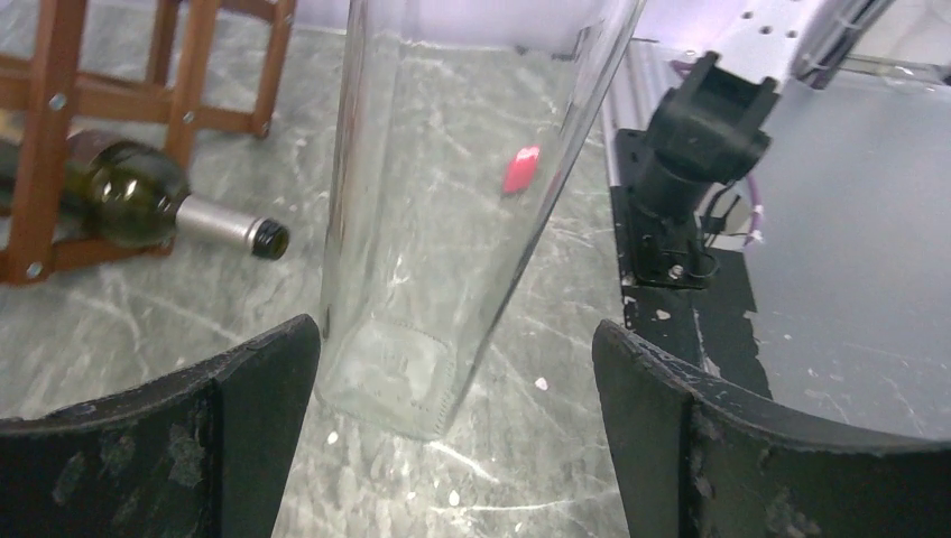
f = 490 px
1. gripper goes 26 cm forward, fingertips past the wine rack located at (x=51, y=90)?
yes
2. Would you say the gripper sits to the left of the wine rack located at (x=51, y=90)?
no
3. Which lateral direction in the image, right or left, should the wine bottle located at (x=130, y=201) be shifted to align with the gripper?
right
4. On the screen, to get to the wine rack located at (x=51, y=90), which vertical direction does the wine bottle located at (x=130, y=201) need to take?
up
